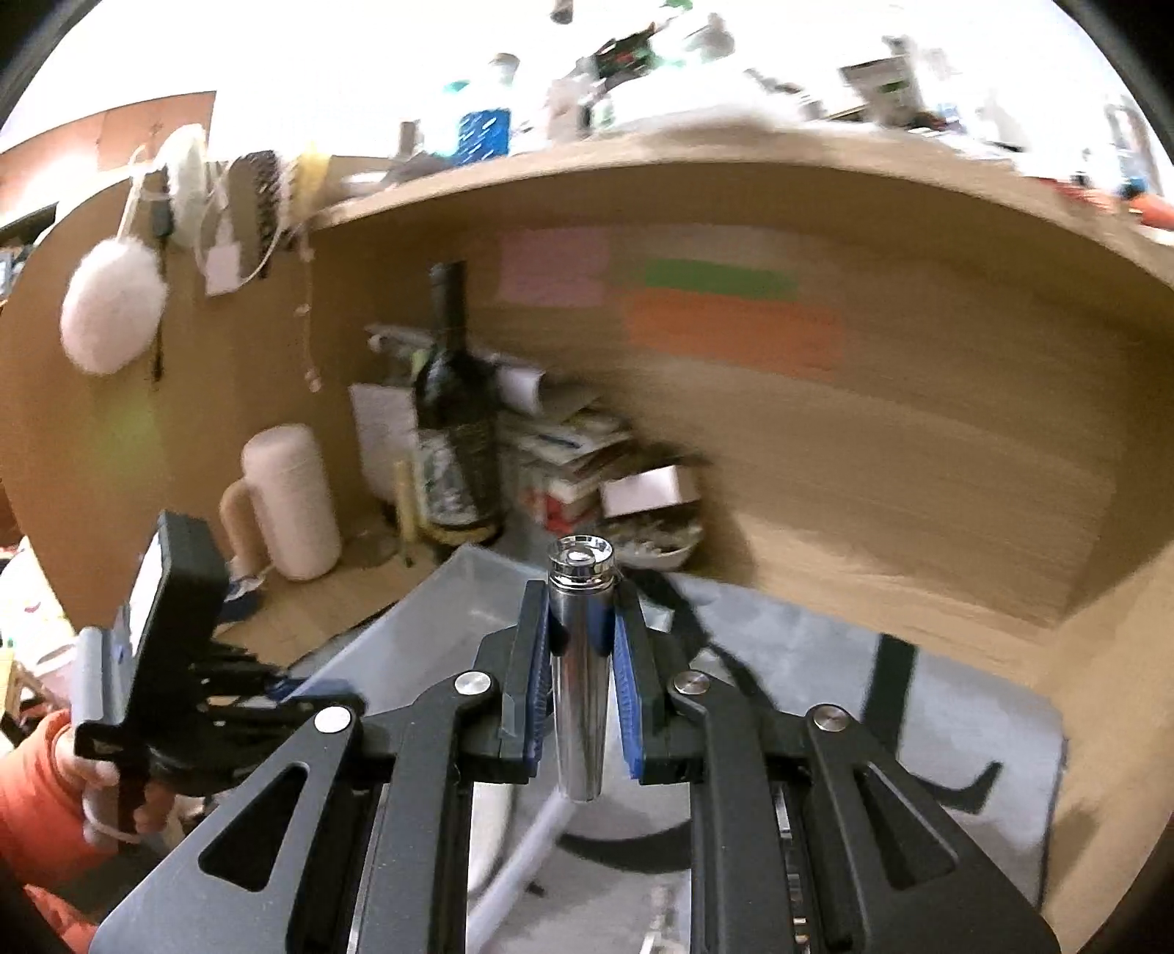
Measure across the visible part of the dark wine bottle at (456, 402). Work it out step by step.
Physical span ≈ 6.1 cm
Edges: (415, 405), (495, 401)
Span in the image = sqrt((495 - 415)^2 + (405 - 401)^2) = 80 px
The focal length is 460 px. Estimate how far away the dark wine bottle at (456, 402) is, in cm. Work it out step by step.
Depth = focal length * physical span / span in the image = 460 * 6.1 / 80 = 35.1 cm
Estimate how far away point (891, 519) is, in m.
0.31
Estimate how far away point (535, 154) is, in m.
0.17
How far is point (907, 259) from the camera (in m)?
0.23
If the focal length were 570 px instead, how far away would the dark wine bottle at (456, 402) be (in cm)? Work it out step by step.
Depth = focal length * physical span / span in the image = 570 * 6.1 / 80 = 43.5 cm
